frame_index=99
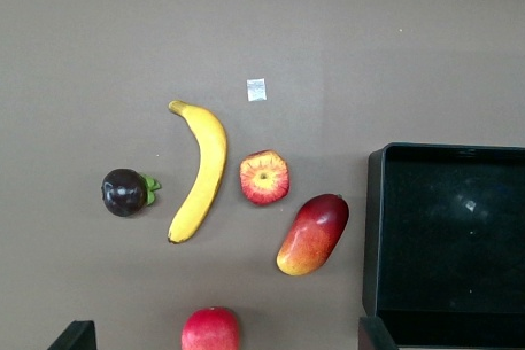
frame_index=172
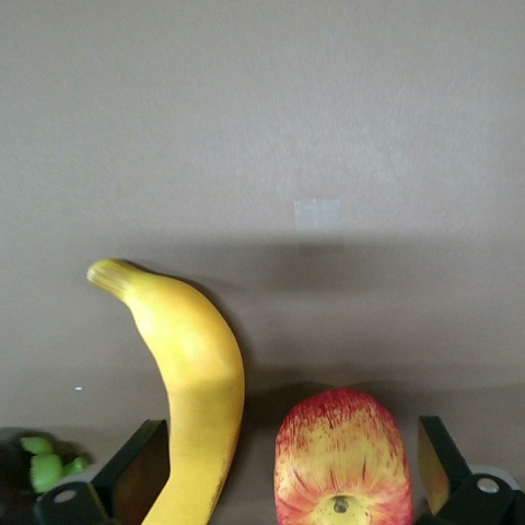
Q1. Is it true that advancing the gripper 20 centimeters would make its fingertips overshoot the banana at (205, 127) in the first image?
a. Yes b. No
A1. b.

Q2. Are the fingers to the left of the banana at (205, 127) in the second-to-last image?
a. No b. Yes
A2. a.

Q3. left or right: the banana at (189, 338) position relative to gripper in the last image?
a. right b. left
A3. b.

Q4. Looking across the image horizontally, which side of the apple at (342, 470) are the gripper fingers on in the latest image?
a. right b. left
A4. b.

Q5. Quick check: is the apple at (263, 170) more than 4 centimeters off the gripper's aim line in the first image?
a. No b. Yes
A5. a.

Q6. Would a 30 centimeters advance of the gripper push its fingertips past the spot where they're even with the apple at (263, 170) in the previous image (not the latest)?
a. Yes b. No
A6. b.

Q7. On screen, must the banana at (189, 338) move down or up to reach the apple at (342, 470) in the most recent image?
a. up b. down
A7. b.

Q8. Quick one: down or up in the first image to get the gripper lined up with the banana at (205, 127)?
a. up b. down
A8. a.

